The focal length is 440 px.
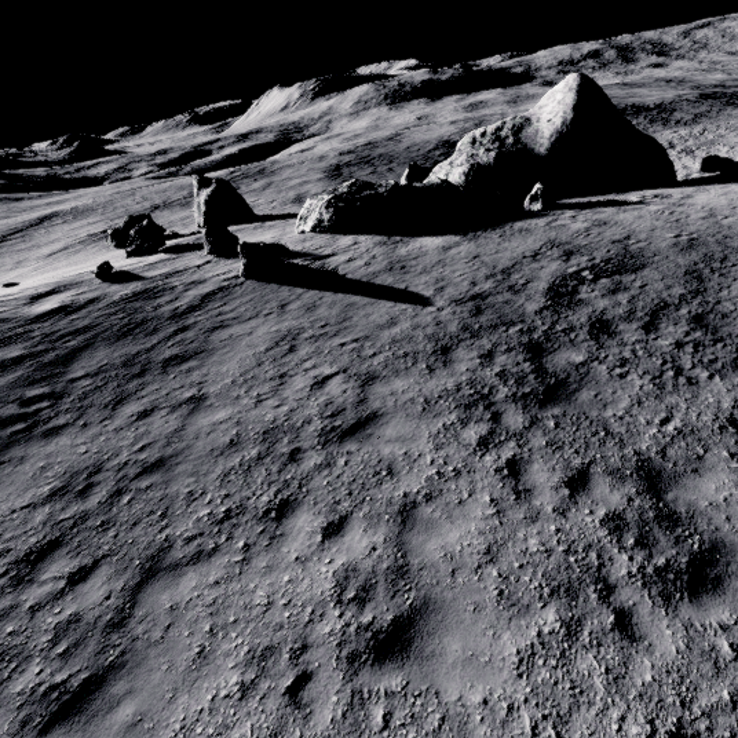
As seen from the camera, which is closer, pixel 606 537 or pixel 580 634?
pixel 580 634

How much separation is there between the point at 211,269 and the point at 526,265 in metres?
12.4

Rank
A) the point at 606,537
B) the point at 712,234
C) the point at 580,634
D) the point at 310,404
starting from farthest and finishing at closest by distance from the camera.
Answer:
the point at 712,234 > the point at 310,404 > the point at 606,537 > the point at 580,634

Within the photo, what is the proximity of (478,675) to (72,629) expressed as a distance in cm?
567

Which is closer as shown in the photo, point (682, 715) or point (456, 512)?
point (682, 715)

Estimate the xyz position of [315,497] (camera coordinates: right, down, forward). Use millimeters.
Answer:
(-948, 2282, 7699)

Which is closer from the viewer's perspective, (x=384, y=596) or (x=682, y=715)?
(x=682, y=715)

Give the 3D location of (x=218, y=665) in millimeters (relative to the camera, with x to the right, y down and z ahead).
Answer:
(-1970, 3868, 5554)

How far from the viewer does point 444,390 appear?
9883mm

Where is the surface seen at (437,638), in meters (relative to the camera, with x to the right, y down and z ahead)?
(0.87, 3.46, 5.59)

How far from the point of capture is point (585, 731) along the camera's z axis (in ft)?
15.3

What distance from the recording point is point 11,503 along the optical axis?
8232 millimetres

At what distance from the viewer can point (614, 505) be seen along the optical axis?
22.9 feet

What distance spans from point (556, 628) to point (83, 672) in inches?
245

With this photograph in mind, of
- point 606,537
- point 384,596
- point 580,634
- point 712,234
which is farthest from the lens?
point 712,234

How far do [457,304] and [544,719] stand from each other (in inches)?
403

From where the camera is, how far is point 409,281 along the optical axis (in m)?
15.0

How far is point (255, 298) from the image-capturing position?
49.7 ft

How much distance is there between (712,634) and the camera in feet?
17.5

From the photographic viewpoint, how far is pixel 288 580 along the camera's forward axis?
6.46 metres

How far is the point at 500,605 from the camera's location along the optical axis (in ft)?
19.2

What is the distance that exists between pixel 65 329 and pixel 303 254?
31.0 feet

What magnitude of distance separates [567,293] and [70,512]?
43.9 feet
